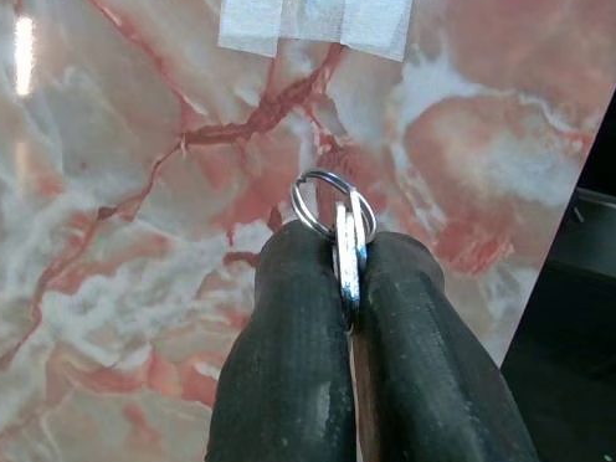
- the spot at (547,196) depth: 27 cm
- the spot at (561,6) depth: 24 cm
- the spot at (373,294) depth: 7 cm
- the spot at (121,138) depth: 31 cm
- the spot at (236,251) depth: 32 cm
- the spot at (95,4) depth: 28 cm
